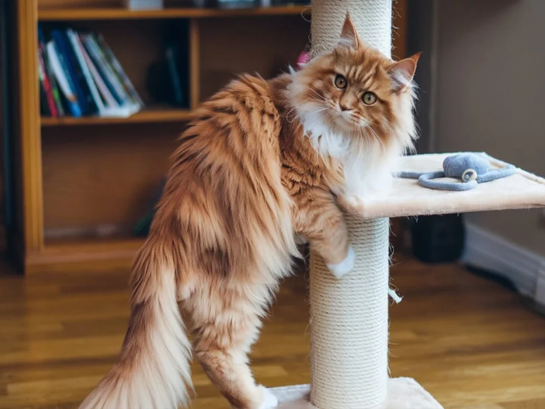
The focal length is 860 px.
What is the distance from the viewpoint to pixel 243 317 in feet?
5.73

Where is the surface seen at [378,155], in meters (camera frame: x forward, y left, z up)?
(1.73, -0.21, 0.10)

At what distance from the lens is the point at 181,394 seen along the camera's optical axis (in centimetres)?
167

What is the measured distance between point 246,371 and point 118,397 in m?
0.31

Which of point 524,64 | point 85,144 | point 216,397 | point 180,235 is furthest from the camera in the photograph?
point 85,144

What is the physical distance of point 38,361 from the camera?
7.76 ft

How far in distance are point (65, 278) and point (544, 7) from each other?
6.02ft

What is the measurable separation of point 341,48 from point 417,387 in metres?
0.86

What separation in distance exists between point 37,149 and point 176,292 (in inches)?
58.9

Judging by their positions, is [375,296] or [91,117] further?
[91,117]

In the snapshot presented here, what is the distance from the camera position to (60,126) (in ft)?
11.0

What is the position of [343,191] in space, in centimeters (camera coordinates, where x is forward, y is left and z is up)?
(176, -14, 3)

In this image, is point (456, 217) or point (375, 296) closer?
point (375, 296)

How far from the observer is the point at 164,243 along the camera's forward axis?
5.62 feet

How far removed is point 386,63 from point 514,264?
142 cm

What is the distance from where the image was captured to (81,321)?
104 inches

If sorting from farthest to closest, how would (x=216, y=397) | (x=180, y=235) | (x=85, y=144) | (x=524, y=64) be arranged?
(x=85, y=144) > (x=524, y=64) > (x=216, y=397) > (x=180, y=235)

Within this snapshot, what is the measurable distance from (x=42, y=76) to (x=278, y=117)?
155 cm

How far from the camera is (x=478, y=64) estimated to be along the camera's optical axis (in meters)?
3.03

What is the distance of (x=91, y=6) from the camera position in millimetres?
3177

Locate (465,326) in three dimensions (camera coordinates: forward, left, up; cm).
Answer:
(258, -58, -37)

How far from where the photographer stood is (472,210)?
174cm
